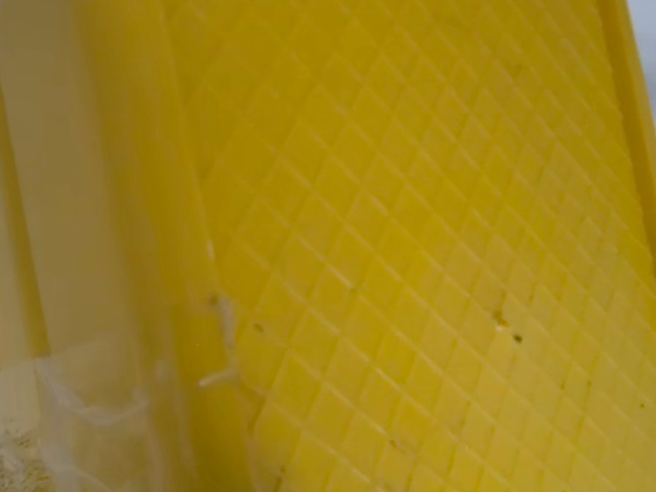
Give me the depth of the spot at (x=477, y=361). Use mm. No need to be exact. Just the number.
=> 138
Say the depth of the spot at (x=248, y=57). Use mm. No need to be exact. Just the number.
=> 113
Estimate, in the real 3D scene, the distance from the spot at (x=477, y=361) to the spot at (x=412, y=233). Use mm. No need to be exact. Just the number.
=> 31
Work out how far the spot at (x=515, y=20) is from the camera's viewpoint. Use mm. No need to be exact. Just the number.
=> 177
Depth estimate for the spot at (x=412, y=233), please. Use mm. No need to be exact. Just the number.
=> 133
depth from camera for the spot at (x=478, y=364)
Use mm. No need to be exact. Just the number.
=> 138
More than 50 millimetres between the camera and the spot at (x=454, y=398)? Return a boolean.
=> true
